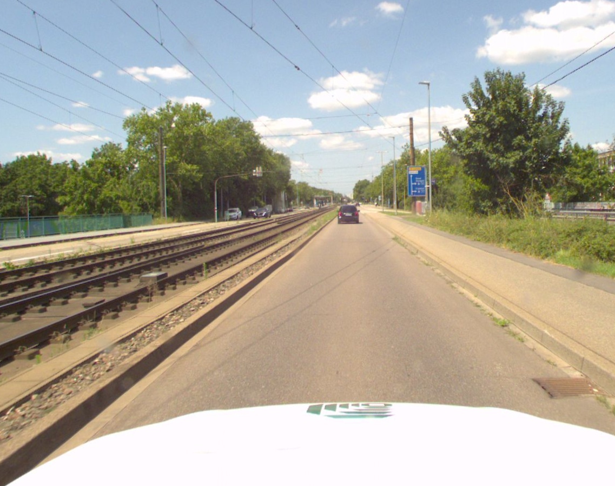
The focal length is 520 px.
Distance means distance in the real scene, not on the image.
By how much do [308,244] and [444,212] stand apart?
8336 millimetres

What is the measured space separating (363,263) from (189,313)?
25.5 ft

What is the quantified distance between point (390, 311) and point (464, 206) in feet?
61.0

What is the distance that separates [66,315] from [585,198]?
54.7 meters

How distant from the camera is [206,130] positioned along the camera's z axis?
2551 inches

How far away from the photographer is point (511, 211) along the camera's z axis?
1869cm

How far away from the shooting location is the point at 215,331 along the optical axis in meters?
6.63

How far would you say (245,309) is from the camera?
804 centimetres

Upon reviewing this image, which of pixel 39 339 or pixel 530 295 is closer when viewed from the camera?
pixel 39 339

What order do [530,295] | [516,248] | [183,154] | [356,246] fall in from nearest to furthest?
[530,295] < [516,248] < [356,246] < [183,154]

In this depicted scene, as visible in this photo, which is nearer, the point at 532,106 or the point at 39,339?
the point at 39,339

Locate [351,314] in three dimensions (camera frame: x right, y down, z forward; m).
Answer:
(0.64, 0.99, 7.48)

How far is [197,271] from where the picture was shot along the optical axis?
41.0 feet

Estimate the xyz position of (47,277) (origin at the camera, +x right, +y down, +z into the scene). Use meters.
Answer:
(-5.83, 0.73, 12.37)

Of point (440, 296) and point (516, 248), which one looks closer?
point (440, 296)

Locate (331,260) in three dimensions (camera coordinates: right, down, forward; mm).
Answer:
(725, 476, 14994)

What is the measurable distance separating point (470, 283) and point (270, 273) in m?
4.84

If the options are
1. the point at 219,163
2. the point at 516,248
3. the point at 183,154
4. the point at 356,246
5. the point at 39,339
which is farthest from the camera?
the point at 219,163

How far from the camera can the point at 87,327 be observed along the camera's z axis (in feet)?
23.5

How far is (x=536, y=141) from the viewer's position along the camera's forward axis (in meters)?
17.2

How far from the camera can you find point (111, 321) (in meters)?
7.63

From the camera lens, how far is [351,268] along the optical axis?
13.1 meters

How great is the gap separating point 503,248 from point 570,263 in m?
3.99
